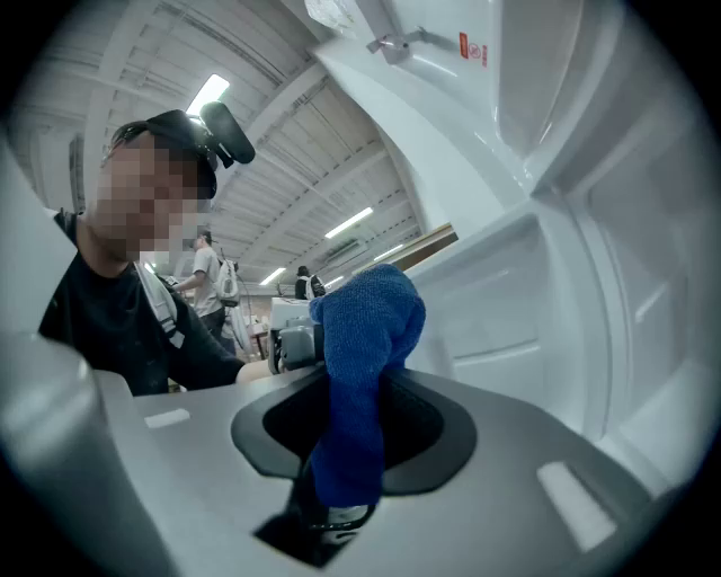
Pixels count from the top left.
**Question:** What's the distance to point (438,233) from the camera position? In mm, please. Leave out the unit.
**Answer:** 1124

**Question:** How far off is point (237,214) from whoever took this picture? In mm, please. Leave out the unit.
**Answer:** 2748

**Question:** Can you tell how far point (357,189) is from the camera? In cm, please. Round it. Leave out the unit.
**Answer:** 332

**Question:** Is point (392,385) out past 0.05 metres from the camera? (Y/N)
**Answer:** Y

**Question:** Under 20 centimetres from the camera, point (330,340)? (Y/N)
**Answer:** Y

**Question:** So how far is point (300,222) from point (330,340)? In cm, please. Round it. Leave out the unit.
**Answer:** 401

